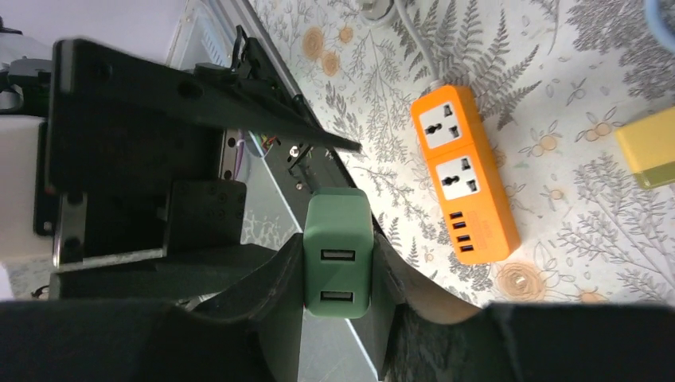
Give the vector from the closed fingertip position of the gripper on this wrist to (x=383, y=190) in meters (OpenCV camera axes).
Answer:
(0.050, -0.023, 0.251)

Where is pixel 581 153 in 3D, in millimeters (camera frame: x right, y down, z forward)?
(187, -32, 265)

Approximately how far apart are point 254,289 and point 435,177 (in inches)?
10.37

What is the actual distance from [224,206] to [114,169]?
0.207 ft

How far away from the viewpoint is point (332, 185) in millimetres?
452

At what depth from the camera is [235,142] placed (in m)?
0.209

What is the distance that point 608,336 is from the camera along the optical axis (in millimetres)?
32

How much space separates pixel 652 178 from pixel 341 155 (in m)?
0.297

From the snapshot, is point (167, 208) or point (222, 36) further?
point (222, 36)

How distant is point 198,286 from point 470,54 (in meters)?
0.289

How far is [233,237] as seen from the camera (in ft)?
0.697

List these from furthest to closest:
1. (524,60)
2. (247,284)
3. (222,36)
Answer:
1. (222,36)
2. (524,60)
3. (247,284)

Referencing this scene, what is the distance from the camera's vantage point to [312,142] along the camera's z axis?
0.162 m

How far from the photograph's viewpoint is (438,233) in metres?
0.362

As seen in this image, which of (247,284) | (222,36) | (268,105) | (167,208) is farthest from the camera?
(222,36)

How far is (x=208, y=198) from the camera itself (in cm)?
19.3

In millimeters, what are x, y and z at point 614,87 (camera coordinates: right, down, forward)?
(196, -77, 244)

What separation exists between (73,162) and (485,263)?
0.296m

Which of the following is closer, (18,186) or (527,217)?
(18,186)

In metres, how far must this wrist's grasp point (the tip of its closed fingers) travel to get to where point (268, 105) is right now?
0.096

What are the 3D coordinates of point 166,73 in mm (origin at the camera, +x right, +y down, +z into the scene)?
(-72, -50, 141)

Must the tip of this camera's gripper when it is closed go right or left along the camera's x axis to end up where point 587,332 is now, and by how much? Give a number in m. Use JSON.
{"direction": "right", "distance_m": 0.024}

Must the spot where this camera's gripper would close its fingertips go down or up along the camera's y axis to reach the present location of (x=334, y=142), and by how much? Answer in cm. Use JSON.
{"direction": "up", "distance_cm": 4.4}

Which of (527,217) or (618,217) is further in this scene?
(527,217)

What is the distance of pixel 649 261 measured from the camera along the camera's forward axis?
0.249 meters

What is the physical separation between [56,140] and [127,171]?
2.9 cm

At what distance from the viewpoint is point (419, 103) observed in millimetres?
317
